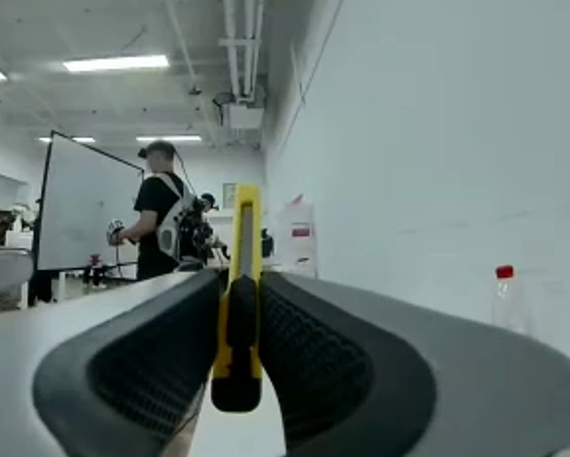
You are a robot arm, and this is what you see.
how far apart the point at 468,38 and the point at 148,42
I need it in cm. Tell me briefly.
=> The Euclidean distance from the point at 468,38 to the point at 148,42 measures 369.6 cm.
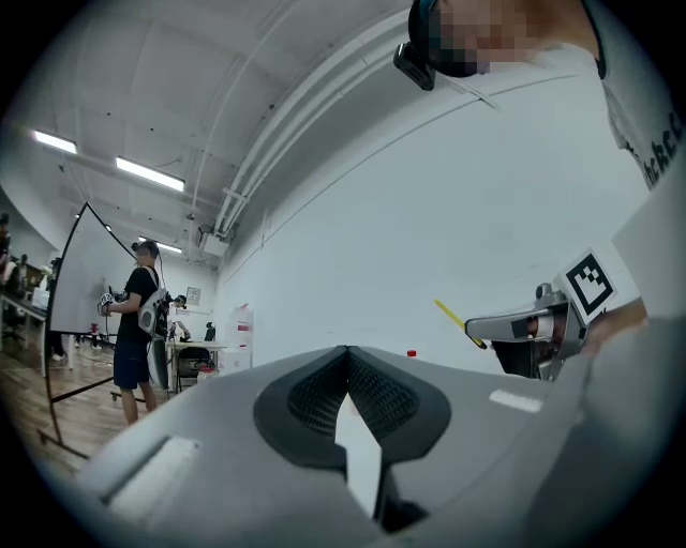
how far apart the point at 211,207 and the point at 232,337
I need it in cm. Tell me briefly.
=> The Euclidean distance from the point at 211,207 to the point at 232,337 measures 284.5 cm.
